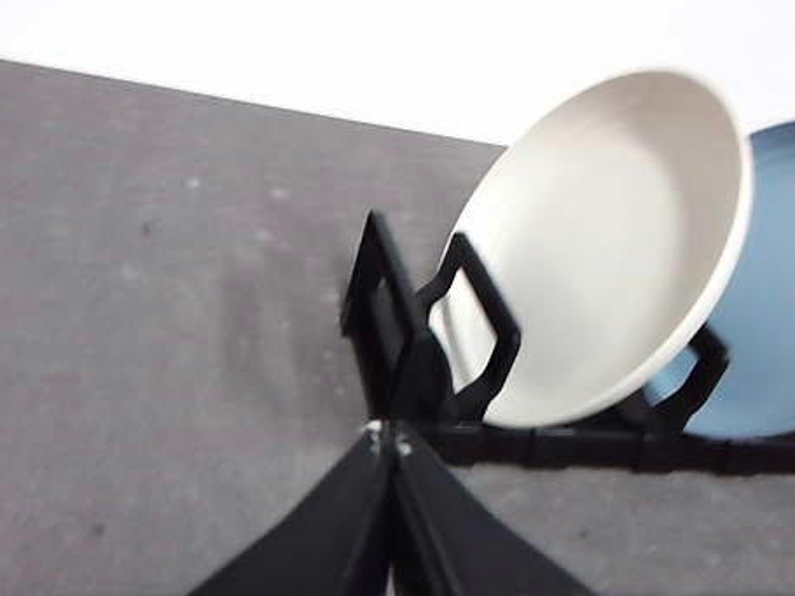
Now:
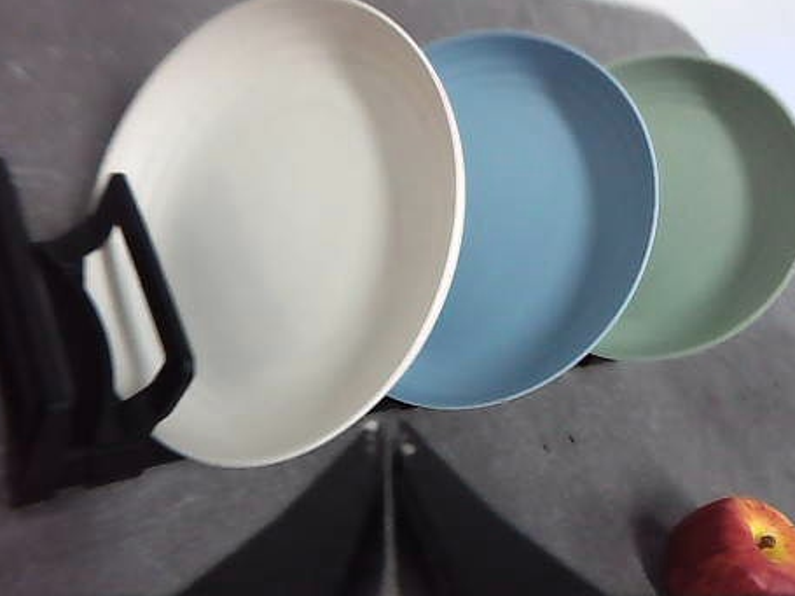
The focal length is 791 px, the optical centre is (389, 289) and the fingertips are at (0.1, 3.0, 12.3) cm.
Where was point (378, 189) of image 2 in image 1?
[676, 217]
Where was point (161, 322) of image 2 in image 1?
[494, 316]
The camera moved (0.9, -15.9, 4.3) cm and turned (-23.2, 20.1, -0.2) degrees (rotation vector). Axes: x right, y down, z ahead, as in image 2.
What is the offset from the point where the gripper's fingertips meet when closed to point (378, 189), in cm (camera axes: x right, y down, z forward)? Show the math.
In image 1: (676, 217)
Lens distortion: small
With the camera's turn undone = (676, 217) rotated by (23.2, -20.1, 0.2) degrees = (401, -124)
Parallax in y = -124 - 189 = -313 px
Pixels from centre = -124 - 289 = -413 px
Depth = (focal length * move down - pixels from centre * move ahead) / parallax = (791 * (-15.9) - (-413) * 4.3) / (-313) = (-12576.9 - (-1775.9)) / (-313) = -10801 / (-313) = 34.5 cm
Right of the camera = (x - centre x) * depth / focal length = (378 - 389) * 34.5 / 791 = -0.5 cm
Down from the camera = (y - centre y) * depth / focal length = (189 - 289) * 34.5 / 791 = -4.4 cm
Offset = (right, down, depth) - fingertips = (-0.5, -4.4, 34.5) - (0.1, 3.0, 12.3) = (-0.6, -7.4, 22.2) cm
Between the fingers? no
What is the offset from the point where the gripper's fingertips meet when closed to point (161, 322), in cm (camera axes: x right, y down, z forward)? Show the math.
In image 1: (494, 316)
Lens distortion: small
With the camera's turn undone = (494, 316) rotated by (23.2, -20.1, 0.2) degrees = (207, -25)
Parallax in y = -25 - 322 = -347 px
Pixels from centre = -25 - 289 = -314 px
Depth = (focal length * move down - pixels from centre * move ahead) / parallax = (791 * (-15.9) - (-314) * 4.3) / (-347) = (-12576.9 - (-1350.2)) / (-347) = -11226.7 / (-347) = 32.4 cm
Right of the camera = (x - centre x) * depth / focal length = (161 - 389) * 32.4 / 791 = -9.3 cm
Down from the camera = (y - centre y) * depth / focal length = (322 - 289) * 32.4 / 791 = 1.4 cm
Offset = (right, down, depth) - fingertips = (-9.3, 1.4, 32.4) - (0.1, 3.0, 12.3) = (-9.4, -1.6, 20.1) cm
Between the fingers? no
